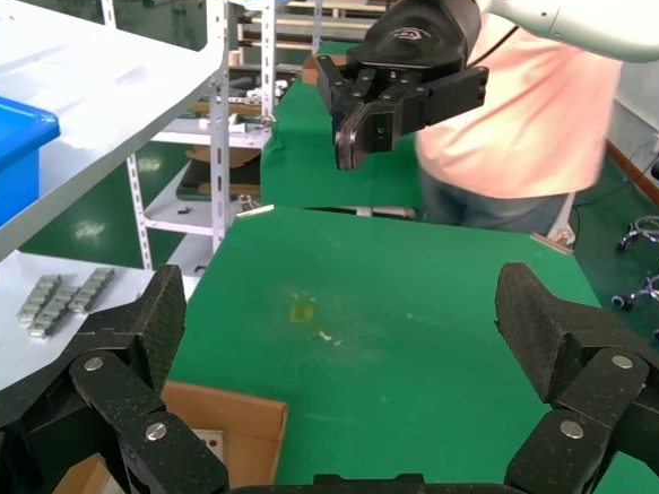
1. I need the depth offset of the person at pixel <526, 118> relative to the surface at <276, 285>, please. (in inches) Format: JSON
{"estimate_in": 5.3}
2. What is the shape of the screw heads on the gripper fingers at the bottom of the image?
The screw heads are round.
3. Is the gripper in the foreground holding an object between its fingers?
No, there is nothing held between the fingers of the foreground gripper.
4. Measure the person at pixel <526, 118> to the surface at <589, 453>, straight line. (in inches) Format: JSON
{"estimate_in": 34.8}
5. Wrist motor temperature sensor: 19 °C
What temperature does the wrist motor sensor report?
19 °C
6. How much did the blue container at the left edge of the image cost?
The price of the blue container cannot be determined from the photo.
